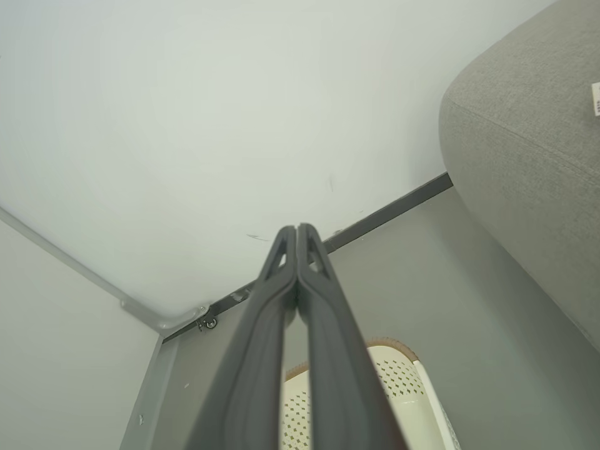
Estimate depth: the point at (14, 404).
24.2in
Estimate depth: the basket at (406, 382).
19.3in
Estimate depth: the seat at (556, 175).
11.7in
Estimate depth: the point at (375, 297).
29.1in
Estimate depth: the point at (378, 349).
17.9in
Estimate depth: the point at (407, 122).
29.0in
